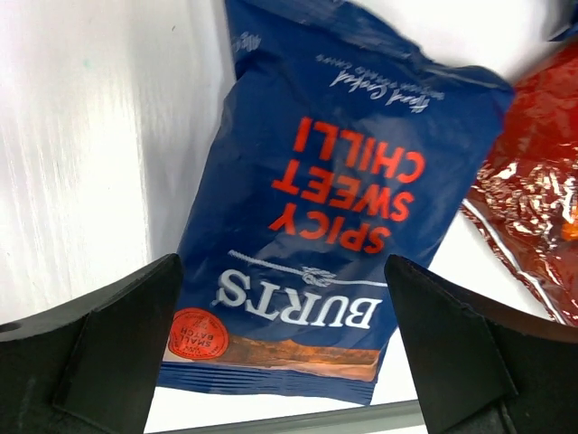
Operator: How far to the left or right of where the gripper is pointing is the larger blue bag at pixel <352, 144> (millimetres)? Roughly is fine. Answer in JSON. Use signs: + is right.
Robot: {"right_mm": 25}
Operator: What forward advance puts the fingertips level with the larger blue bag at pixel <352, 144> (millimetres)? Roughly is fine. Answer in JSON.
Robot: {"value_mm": 26}
